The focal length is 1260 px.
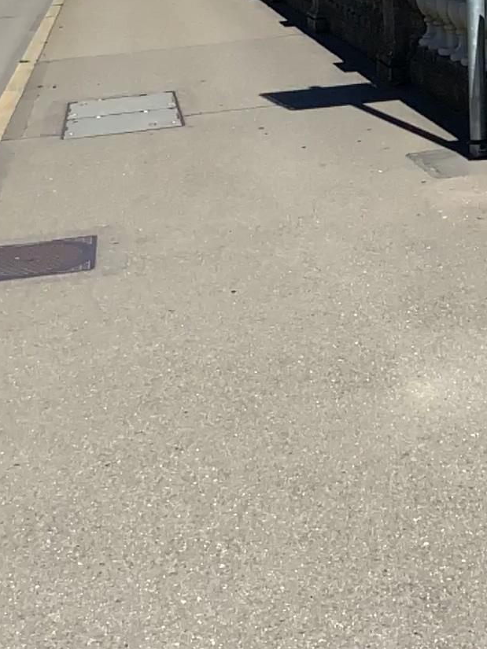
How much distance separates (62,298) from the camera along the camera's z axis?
433cm

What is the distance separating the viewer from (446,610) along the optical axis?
2322 mm

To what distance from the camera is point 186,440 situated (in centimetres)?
316

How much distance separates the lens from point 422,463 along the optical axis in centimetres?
289

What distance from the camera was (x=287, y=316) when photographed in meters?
3.97

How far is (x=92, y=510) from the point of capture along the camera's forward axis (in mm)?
2857

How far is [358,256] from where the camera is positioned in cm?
454
